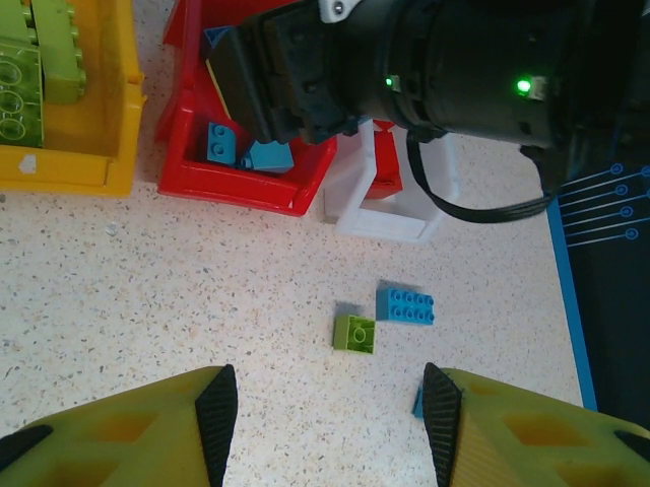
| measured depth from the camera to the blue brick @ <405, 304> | 0.400 m |
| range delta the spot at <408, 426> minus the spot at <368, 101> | 0.211 m |
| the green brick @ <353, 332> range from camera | 0.352 m |
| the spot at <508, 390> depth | 0.075 m |
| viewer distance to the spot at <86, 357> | 0.254 m |
